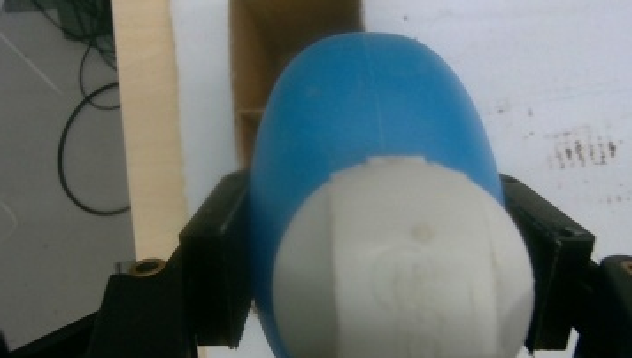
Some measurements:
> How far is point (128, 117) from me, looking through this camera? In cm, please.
50.3 cm
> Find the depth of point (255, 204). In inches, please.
3.4 in
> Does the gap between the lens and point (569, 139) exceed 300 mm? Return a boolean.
true
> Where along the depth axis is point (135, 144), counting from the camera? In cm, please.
50.0 cm
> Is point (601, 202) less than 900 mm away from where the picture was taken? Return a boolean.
true
